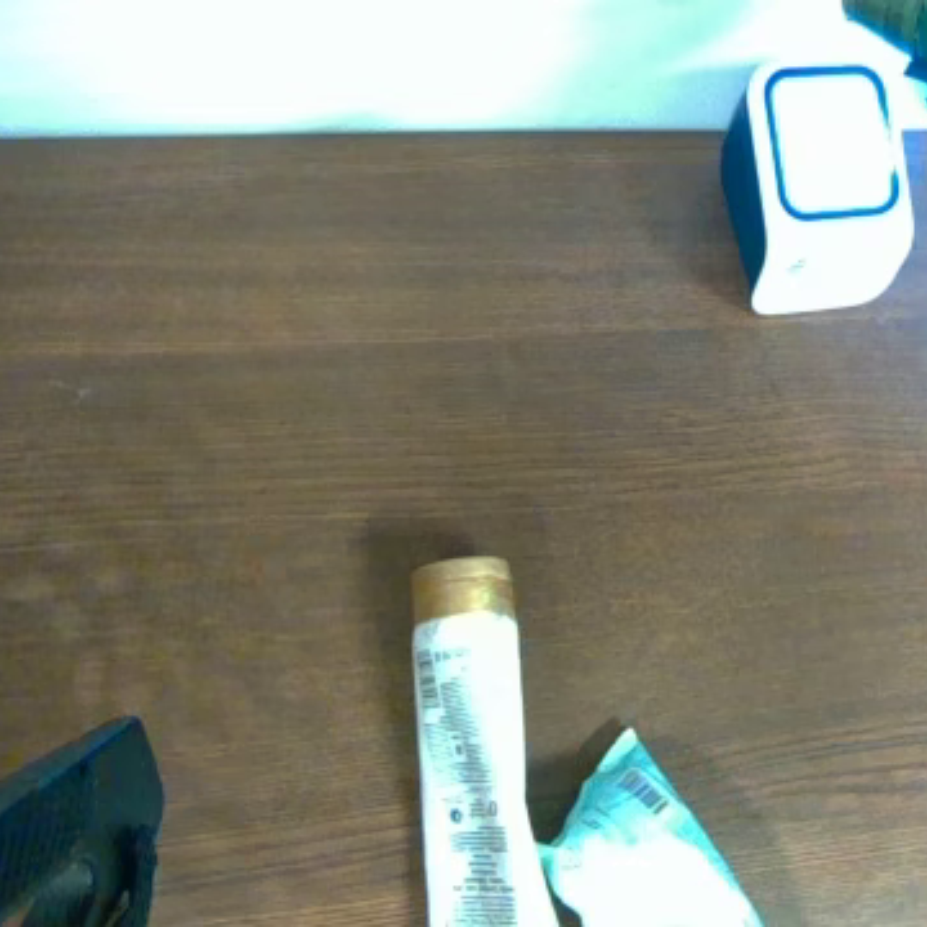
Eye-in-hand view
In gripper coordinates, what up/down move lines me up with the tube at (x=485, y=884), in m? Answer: The gripper should go 0.237m down.
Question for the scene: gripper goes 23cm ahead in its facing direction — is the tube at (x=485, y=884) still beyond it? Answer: No.
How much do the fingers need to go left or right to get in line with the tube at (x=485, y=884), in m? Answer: Approximately 0.039m to the left.
